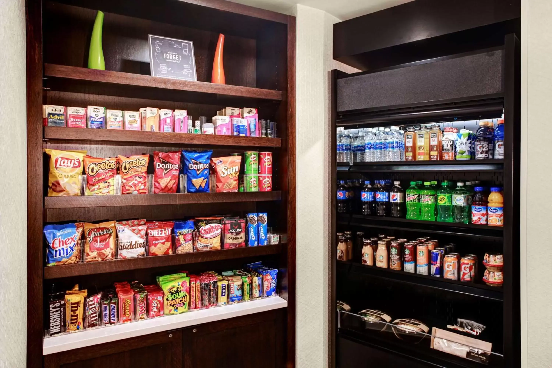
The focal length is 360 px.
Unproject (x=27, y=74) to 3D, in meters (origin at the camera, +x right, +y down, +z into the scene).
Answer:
(-1.13, -0.50, 1.63)

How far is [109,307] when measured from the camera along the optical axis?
1899 millimetres

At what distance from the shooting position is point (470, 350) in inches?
77.8

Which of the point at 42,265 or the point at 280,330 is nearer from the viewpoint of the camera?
the point at 42,265

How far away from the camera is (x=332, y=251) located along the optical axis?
2.48m

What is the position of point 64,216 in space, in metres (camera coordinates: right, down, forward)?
(-1.20, 0.18, 2.03)

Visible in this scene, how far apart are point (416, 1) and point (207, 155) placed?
5.08 feet

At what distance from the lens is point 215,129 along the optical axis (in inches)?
88.4

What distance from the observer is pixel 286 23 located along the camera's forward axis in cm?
232

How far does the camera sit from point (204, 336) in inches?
81.2

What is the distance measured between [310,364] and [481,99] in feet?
6.38

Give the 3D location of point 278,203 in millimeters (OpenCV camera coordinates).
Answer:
(18, 133, 2428)

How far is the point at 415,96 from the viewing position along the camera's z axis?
2100 millimetres

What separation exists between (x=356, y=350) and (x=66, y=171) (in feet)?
6.67

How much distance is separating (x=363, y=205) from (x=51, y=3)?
223 centimetres

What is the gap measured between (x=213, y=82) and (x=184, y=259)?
3.60ft

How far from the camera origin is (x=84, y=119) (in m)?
1.87

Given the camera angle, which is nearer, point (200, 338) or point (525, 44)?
point (525, 44)

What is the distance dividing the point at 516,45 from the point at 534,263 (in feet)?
3.58

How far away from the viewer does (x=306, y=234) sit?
2.39 meters
